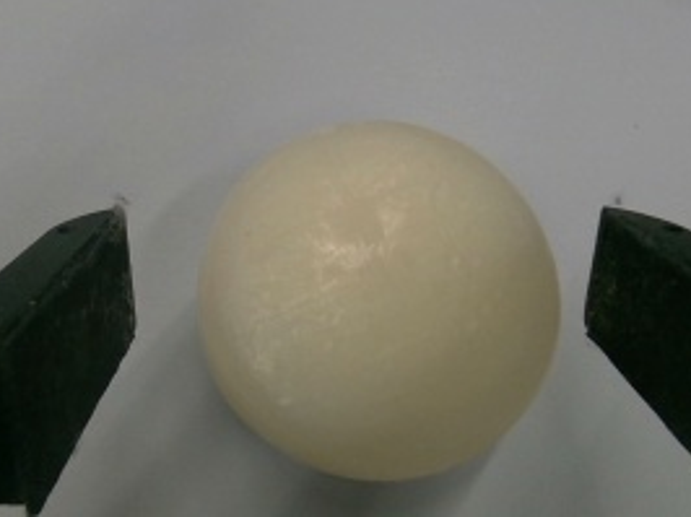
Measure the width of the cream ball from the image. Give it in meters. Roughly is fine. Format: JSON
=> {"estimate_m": 0.07}
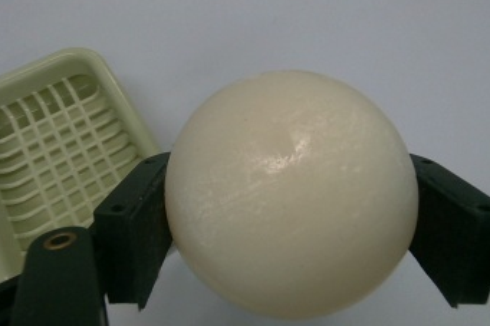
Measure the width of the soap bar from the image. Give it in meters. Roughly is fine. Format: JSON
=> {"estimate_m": 0.06}
